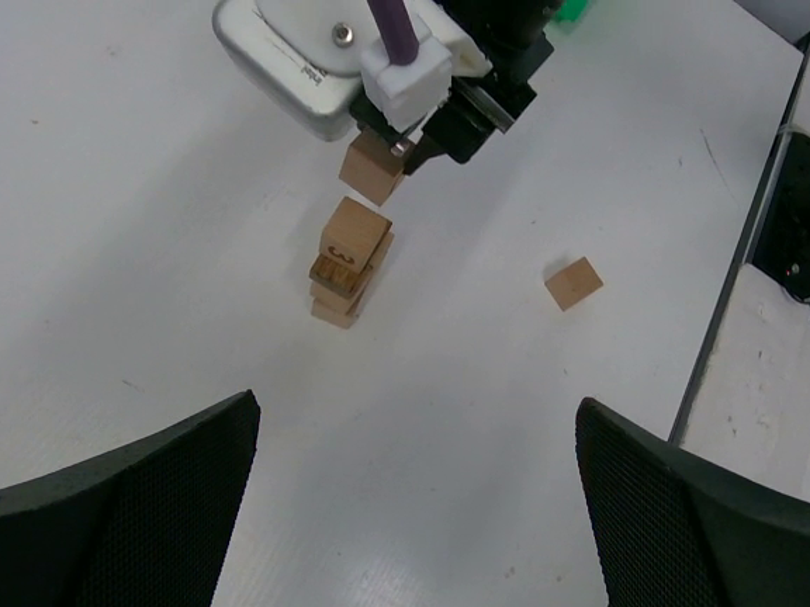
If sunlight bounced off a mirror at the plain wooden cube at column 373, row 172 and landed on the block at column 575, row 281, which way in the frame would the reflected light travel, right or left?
right
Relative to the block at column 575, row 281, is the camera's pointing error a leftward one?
yes
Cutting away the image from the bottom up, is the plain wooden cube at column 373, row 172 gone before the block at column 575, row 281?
no
